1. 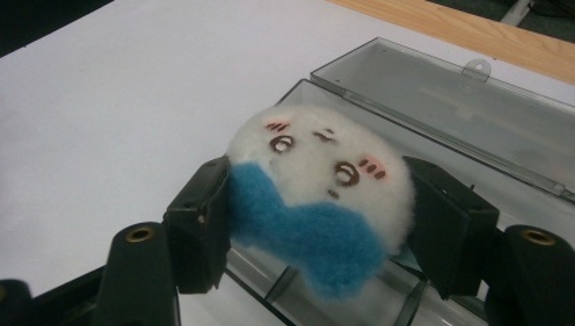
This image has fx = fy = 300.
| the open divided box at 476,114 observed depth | 229mm |
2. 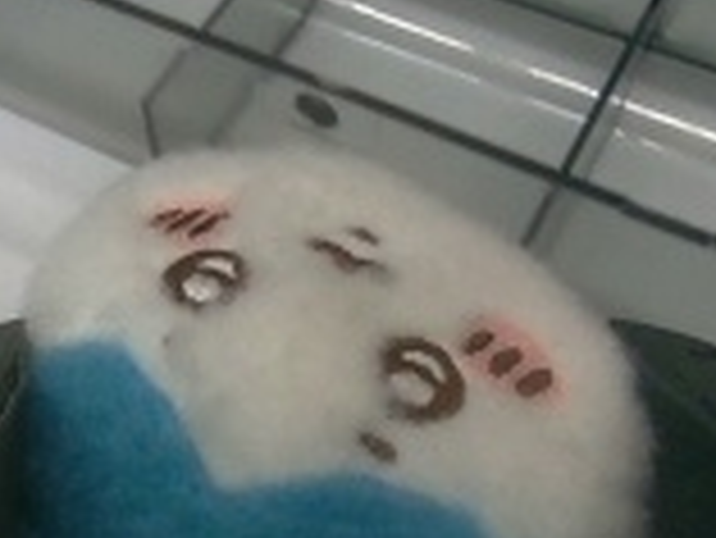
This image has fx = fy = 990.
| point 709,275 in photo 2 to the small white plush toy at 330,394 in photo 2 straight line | 66mm |
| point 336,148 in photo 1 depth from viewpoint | 74mm |
